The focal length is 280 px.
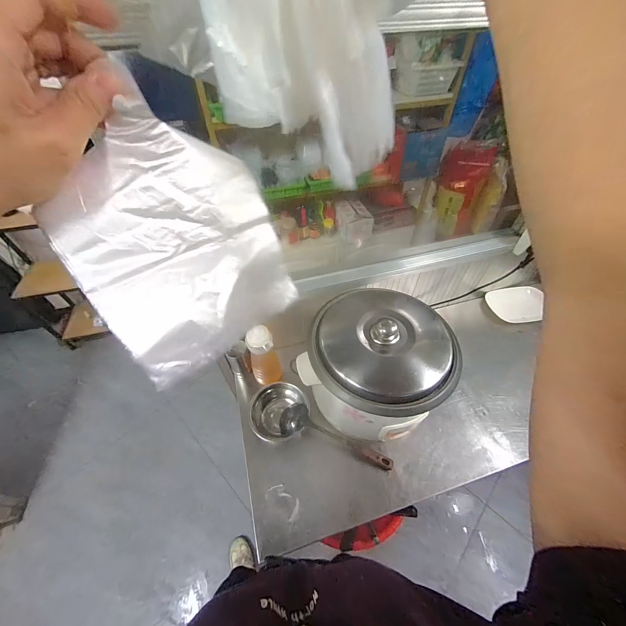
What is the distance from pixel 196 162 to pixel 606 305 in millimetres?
272

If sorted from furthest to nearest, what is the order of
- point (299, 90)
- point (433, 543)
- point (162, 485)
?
point (162, 485) > point (433, 543) > point (299, 90)

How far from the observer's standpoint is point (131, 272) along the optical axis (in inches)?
7.59

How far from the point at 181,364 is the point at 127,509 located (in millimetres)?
1610

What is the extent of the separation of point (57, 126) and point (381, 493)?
781 mm

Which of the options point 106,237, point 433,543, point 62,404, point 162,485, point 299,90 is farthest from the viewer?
point 62,404

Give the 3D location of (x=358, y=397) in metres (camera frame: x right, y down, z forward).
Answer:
(0.089, 0.166, 0.540)

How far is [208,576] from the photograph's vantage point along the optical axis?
3.612 feet

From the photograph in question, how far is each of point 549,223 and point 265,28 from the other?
0.205 metres

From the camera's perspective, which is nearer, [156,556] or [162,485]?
[156,556]

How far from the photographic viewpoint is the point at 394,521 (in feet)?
2.383

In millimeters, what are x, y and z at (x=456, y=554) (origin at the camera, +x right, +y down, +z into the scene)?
(332, 558, 638)

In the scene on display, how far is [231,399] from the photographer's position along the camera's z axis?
5.094 feet

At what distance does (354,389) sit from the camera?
548 millimetres

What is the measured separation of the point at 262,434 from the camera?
69.9cm

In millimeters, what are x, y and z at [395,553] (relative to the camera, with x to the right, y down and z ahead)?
(209, 610, 700)

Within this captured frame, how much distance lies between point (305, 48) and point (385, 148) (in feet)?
0.397

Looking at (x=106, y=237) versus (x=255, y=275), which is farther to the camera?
(x=255, y=275)

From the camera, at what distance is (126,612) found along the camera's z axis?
107.5cm

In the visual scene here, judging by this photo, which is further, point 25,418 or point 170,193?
point 25,418

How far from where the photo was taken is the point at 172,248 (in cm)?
20.9

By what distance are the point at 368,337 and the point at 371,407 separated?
0.148 m

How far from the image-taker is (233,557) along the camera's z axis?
1.112 m
